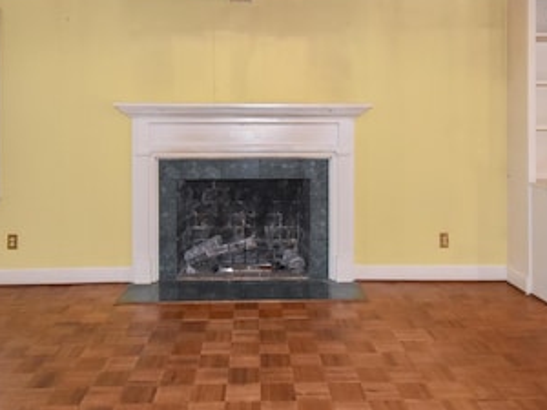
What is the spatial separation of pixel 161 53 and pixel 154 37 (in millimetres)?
139

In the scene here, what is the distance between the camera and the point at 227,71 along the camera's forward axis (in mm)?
4706

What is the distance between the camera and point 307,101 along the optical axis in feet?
15.6

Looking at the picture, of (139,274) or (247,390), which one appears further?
(139,274)

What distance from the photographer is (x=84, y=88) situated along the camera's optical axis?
4672mm

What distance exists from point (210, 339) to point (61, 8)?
278cm

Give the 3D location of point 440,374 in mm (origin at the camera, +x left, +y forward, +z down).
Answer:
(-835, 3183, 835)

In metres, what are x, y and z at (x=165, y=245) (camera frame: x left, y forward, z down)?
(0.84, 4.82, 0.30)

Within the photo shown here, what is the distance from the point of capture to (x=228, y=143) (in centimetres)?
470

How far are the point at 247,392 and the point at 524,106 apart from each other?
2.91 m

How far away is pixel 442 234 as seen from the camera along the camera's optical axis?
4880 mm

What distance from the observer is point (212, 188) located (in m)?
4.97

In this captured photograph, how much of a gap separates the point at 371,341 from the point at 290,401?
0.89 metres

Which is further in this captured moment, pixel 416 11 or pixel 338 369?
pixel 416 11

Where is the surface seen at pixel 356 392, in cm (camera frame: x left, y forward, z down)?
(-39, 297, 86)

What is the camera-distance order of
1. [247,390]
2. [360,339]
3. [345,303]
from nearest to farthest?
1. [247,390]
2. [360,339]
3. [345,303]

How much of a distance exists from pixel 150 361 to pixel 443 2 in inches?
133

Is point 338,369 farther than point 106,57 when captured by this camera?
No

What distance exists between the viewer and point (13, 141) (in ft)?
15.3

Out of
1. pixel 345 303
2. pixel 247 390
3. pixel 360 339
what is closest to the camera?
pixel 247 390

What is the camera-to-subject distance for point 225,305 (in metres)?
4.33

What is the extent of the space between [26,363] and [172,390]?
89cm

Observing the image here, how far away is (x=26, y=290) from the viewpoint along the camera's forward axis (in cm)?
469
